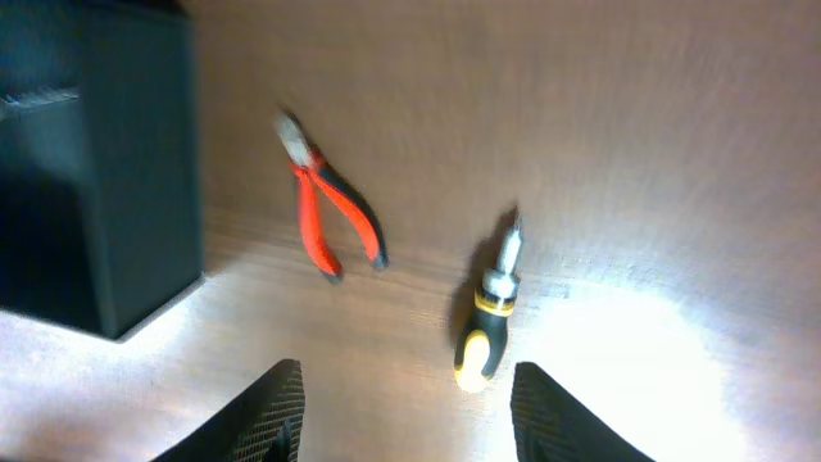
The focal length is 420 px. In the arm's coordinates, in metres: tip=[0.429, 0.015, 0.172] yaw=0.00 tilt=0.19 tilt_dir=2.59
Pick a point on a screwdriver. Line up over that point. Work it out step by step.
Screwdriver: pixel (482, 340)
Spot straight below the gripper: (455, 197)
Gap right in the picture ≈ 0.022 m
Gap up in the picture ≈ -0.083 m
Picture right, in the arm's axes = (cos(yaw), sin(yaw)) = (cos(0.00), sin(0.00)) = (1.000, 0.000)
Picture up, in the arm's axes = (-sin(yaw), cos(yaw)) = (0.000, 1.000)
Move = gap right × picture right + gap up × picture up = 0.022 × (1.000, 0.000) + (-0.083) × (0.000, 1.000) = (0.022, -0.083) m
Goal = tip + move = (0.429, 0.015) + (0.022, -0.083) = (0.451, -0.068) m
Length of the move = √(0.022² + (-0.083)²) = 0.086 m
Lined up before the move (within 0.02 m)? 0.086 ≥ 0.02, so no
